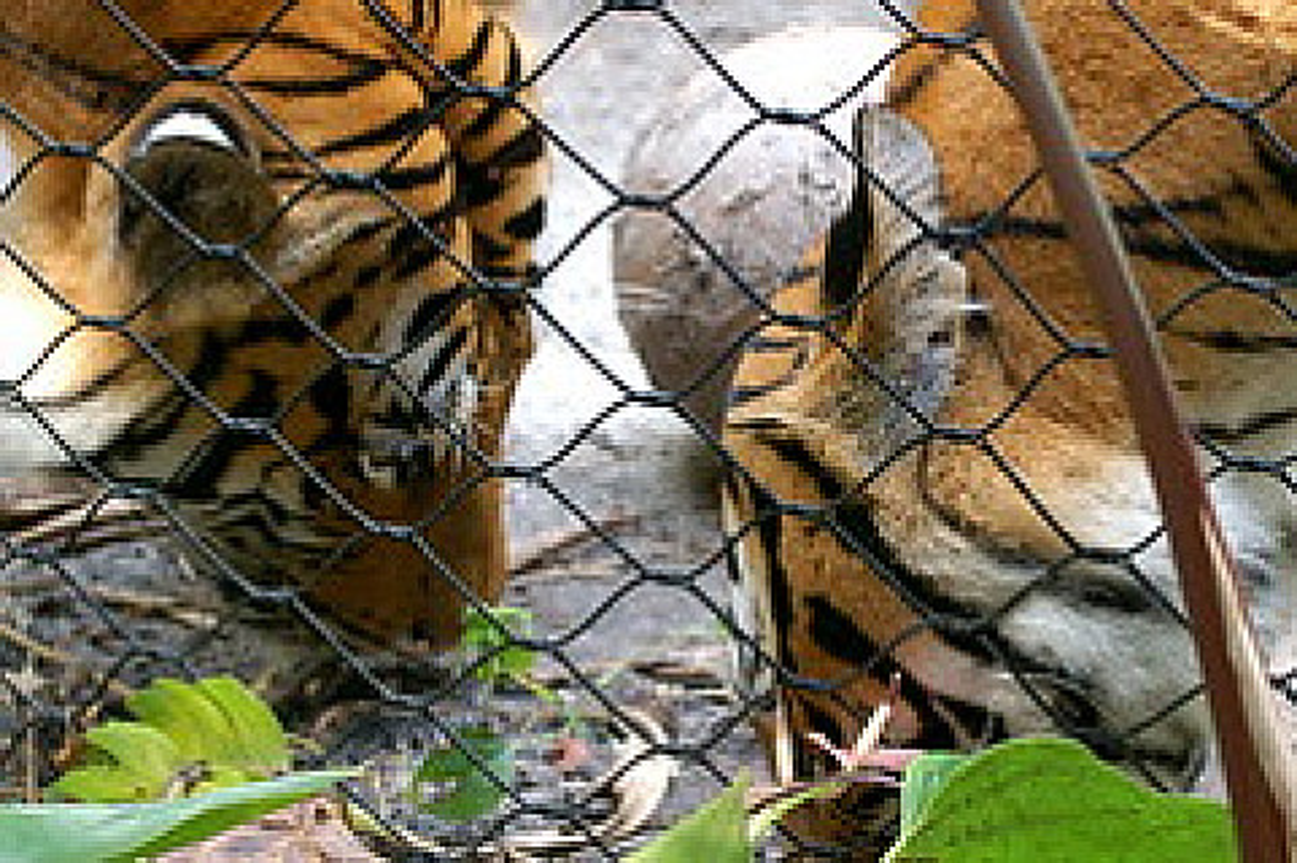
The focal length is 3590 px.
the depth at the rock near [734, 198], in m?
Somewhere near 1.9 meters.
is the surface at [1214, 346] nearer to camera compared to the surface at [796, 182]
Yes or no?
Yes.
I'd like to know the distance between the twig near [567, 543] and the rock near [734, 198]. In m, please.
Around 0.2 meters.
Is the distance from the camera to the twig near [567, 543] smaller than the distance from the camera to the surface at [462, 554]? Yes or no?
No.
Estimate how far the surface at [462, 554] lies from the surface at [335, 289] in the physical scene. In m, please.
roughly 0.2 meters
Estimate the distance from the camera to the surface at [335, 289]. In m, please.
Its depth is about 1.4 meters.
